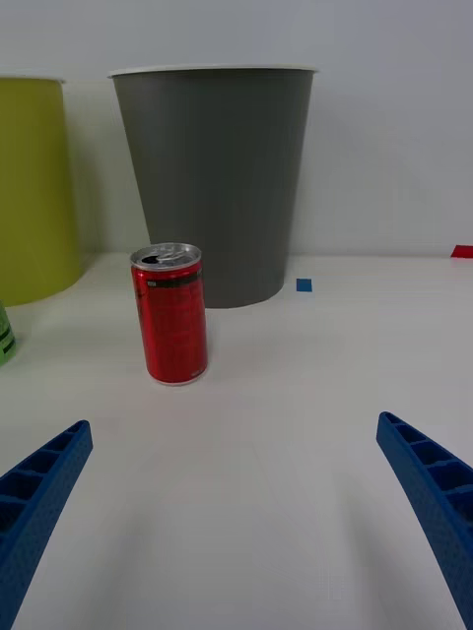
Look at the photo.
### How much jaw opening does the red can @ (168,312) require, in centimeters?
It measures about 5 cm.

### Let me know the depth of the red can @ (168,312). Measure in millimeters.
Roughly 283 mm.

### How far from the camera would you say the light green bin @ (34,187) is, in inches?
The light green bin @ (34,187) sits about 16 in away.

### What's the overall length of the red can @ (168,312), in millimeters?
That's around 114 mm.

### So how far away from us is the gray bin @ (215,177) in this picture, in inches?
It's about 14 in away.

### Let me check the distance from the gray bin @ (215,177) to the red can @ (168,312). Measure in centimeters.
Approximately 15 cm.

